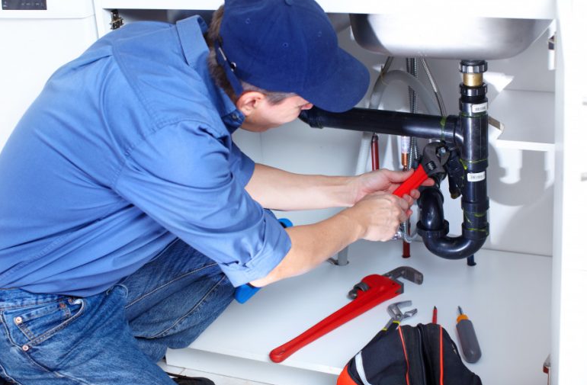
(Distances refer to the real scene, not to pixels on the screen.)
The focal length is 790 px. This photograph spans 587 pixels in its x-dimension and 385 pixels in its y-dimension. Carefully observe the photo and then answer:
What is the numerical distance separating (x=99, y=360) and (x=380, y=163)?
36.6 inches

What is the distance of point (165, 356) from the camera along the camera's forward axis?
5.87 ft

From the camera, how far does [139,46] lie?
115 cm

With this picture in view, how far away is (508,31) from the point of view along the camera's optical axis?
1258 mm

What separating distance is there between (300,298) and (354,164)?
40 centimetres

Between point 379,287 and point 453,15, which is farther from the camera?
point 379,287

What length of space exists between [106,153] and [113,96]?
0.27 feet

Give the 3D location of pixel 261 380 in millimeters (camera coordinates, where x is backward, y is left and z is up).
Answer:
(-1704, 69, -406)

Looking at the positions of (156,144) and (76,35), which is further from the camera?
(76,35)

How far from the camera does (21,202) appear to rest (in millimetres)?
1186

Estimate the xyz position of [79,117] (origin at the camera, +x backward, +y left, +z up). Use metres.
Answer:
(-1.13, 0.31, 0.11)

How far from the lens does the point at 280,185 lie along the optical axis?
158cm

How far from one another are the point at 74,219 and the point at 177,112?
27 centimetres

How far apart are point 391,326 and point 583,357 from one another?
1.28 feet

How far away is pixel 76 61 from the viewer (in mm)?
1176

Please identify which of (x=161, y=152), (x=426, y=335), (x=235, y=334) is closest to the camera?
(x=161, y=152)

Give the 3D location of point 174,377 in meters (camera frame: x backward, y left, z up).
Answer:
(-1.60, 0.24, -0.38)

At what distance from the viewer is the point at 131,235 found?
1.26m

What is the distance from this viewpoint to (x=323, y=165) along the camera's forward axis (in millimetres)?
2011

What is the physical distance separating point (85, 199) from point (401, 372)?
588 millimetres

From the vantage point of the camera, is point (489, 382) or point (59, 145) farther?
point (489, 382)

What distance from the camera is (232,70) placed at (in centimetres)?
110

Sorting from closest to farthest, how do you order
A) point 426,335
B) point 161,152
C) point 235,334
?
1. point 161,152
2. point 426,335
3. point 235,334
